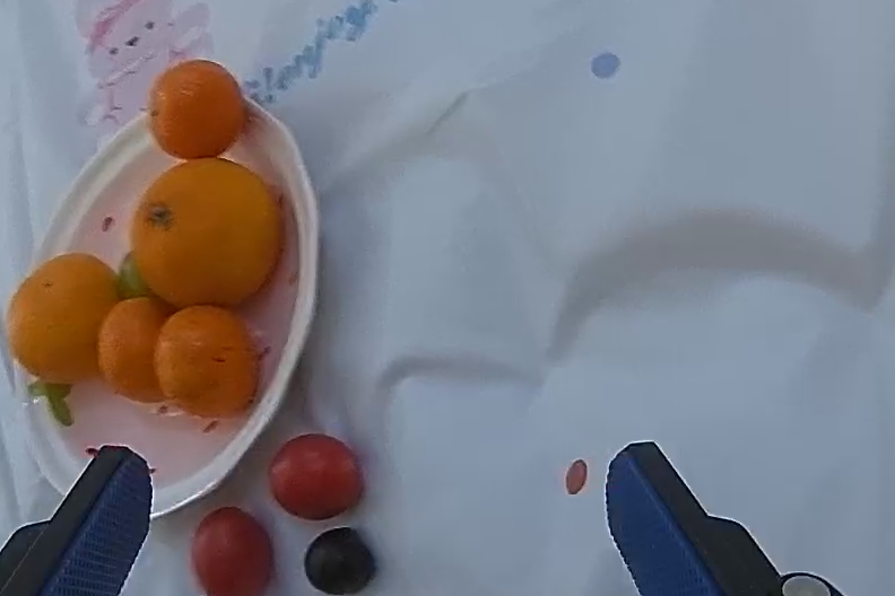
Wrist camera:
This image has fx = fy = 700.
If the robot turned its wrist camera as little as possible so that the white plate at pixel 90,195 ended up dead centre, would it turn right or left?
Answer:
Left.
If arms enter from the left and right edges of the photo and the nearer arm always does the grasp, should the right arm take the white plate at pixel 90,195?
Answer:
No.
